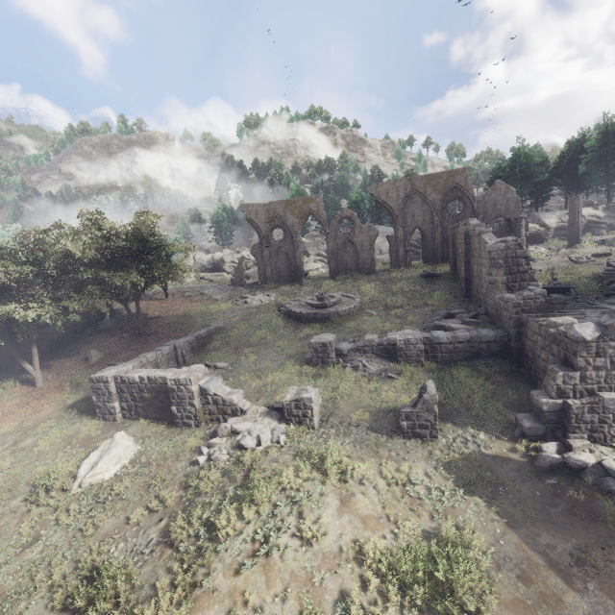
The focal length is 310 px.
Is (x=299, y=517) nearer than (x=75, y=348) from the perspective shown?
Yes

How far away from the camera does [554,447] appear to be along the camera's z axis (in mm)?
10172

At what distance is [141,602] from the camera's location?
7086mm

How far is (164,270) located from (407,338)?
64.0 feet

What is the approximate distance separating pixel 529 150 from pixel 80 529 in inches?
2386

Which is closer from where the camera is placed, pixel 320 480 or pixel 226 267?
pixel 320 480

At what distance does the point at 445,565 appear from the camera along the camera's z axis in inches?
276

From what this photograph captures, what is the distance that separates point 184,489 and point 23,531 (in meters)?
5.27

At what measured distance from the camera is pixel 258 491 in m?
9.09

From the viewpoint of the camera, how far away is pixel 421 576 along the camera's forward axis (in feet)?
23.5

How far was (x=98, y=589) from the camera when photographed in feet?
24.2

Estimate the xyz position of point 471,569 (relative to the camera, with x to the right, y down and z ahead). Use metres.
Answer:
(3.84, 6.14, 7.21)

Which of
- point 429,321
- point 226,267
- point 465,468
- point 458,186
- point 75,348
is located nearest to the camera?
point 465,468

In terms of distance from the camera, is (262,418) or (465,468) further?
(262,418)

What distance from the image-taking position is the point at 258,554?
24.9 ft

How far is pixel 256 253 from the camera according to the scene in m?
37.2

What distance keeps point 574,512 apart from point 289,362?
13.3m

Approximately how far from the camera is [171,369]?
48.6 feet

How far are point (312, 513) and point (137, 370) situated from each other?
11.2 m

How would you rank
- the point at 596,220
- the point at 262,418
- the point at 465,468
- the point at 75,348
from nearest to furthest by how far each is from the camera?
the point at 465,468 < the point at 262,418 < the point at 75,348 < the point at 596,220

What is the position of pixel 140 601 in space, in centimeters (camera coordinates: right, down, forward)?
(-383, 675, 707)

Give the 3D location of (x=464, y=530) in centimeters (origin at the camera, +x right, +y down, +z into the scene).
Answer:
(417, 593, 816)

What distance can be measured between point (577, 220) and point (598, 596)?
33578 millimetres
